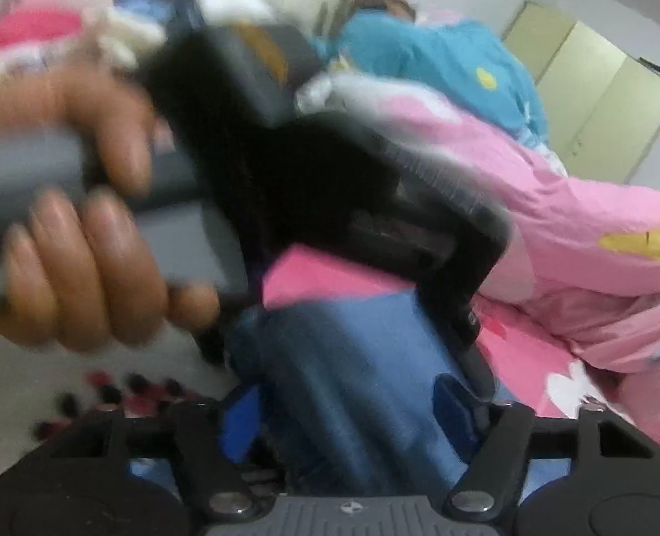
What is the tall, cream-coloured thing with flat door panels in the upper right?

It looks like a wardrobe or cupboard.

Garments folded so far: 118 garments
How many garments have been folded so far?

118 garments

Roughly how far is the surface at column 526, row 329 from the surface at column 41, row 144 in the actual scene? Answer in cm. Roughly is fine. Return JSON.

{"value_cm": 60}

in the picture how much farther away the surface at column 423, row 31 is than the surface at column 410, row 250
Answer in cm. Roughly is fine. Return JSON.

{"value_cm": 61}

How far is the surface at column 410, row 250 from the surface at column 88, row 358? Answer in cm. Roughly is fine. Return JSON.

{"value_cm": 15}

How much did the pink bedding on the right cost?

I can't tell its price from the photo.

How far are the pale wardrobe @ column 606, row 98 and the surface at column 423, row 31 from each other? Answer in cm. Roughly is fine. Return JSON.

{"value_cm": 149}

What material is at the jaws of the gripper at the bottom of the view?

Blue denim-like fabric

